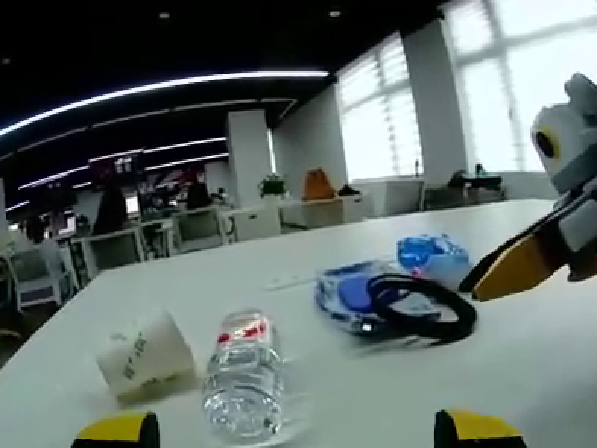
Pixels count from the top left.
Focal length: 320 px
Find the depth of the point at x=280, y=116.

635.7 cm

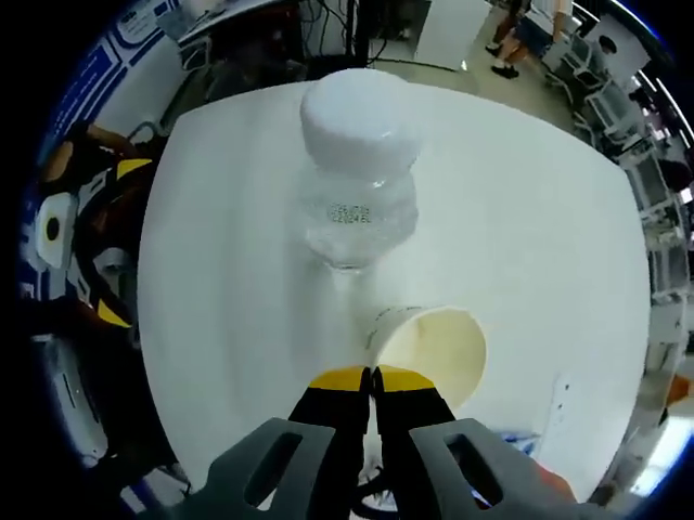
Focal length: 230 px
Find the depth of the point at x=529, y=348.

22.9 cm

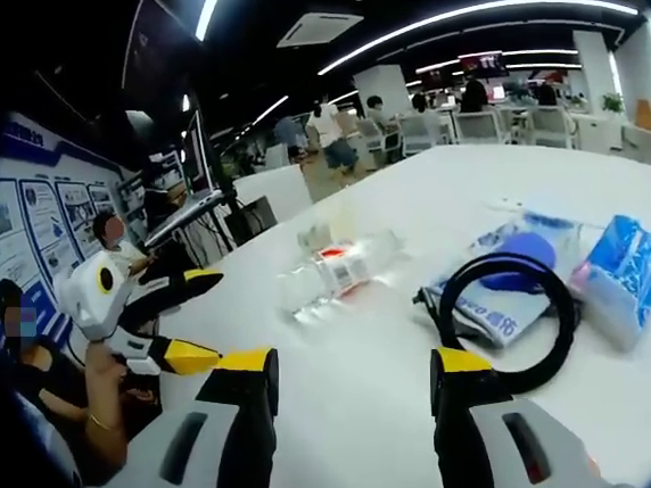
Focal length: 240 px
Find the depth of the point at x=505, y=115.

205.8 cm

